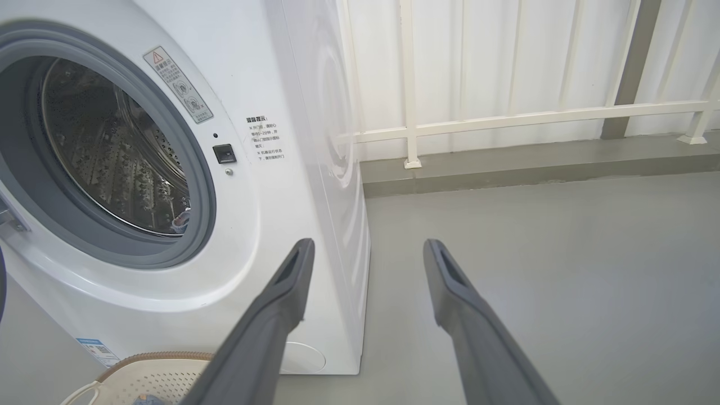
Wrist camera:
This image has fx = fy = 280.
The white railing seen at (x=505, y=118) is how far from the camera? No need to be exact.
104cm
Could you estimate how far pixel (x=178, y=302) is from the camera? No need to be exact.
45cm
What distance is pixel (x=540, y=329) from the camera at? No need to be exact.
54cm
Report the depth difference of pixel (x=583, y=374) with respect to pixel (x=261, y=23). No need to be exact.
22cm
